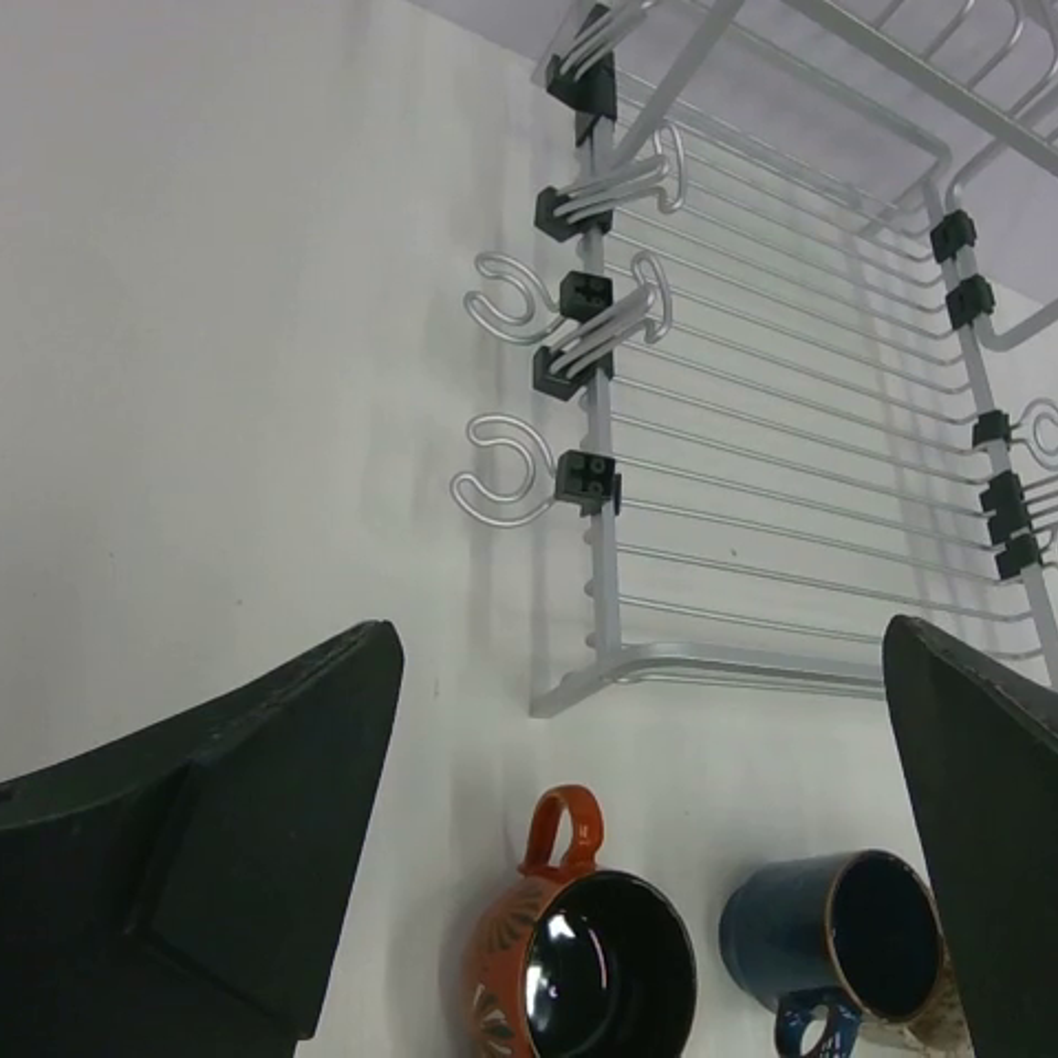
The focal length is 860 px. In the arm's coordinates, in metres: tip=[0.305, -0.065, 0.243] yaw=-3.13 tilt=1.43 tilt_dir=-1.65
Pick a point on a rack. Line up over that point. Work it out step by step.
Rack: at (790, 406)
Where the gripper would land: (329, 847)
Gap right in the picture ≈ 0.239 m
Gap up in the picture ≈ 0.296 m
Picture right, in the arm's axes = (cos(yaw), sin(yaw)) = (cos(-3.13), sin(-3.13)) = (-1.000, -0.012)
Picture up, in the arm's axes = (-sin(yaw), cos(yaw)) = (0.012, -1.000)
Move = gap right * picture right + gap up * picture up = 0.239 * (-1.000, -0.012) + 0.296 * (0.012, -1.000) = (-0.235, -0.299) m
Goal = tip + move = (0.305, -0.065) + (-0.235, -0.299) = (0.070, -0.364) m
Length of the move = sqrt((-0.235)^2 + (-0.299)^2) = 0.380 m
Lined up before the move (within 0.02 m)? 0.380 >= 0.02, so no
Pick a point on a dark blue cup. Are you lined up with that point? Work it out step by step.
Dark blue cup: at (829, 931)
Where the gripper would land: (329, 847)
Gap right in the picture ≈ 0.173 m
Gap up in the picture ≈ -0.025 m
Picture right, in the arm's axes = (cos(yaw), sin(yaw)) = (cos(-3.13), sin(-3.13)) = (-1.000, -0.012)
Picture up, in the arm's axes = (-sin(yaw), cos(yaw)) = (0.012, -1.000)
Move = gap right * picture right + gap up * picture up = 0.173 * (-1.000, -0.012) + (-0.025) * (0.012, -1.000) = (-0.173, 0.023) m
Goal = tip + move = (0.305, -0.065) + (-0.173, 0.023) = (0.132, -0.042) m
Length of the move = sqrt((-0.173)^2 + 0.023^2) = 0.175 m
Lined up (within 0.02 m)? 0.175 >= 0.02, so no
